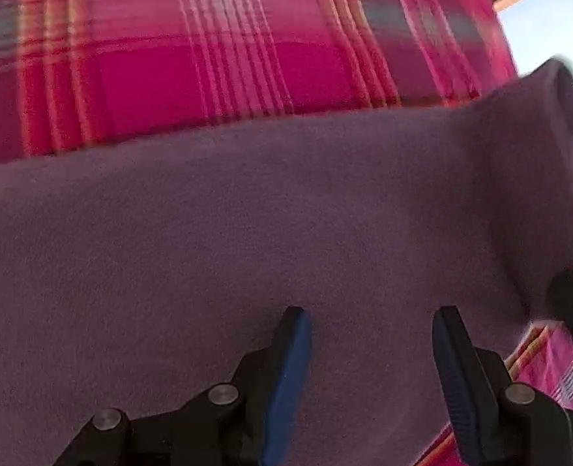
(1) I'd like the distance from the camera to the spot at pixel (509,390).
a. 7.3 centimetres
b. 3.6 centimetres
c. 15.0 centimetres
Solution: a.
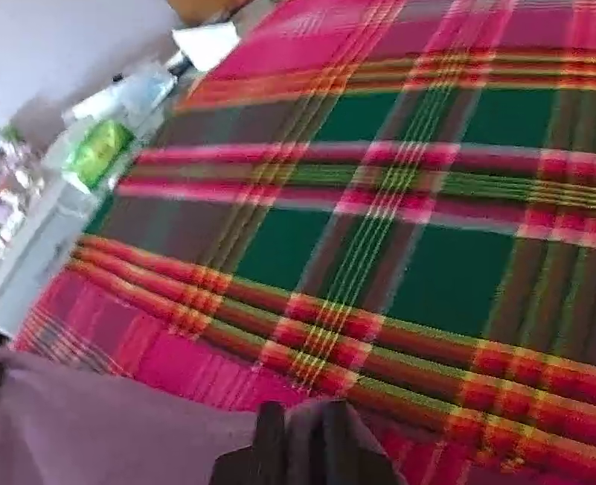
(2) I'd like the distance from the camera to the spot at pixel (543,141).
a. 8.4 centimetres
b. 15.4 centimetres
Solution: b.
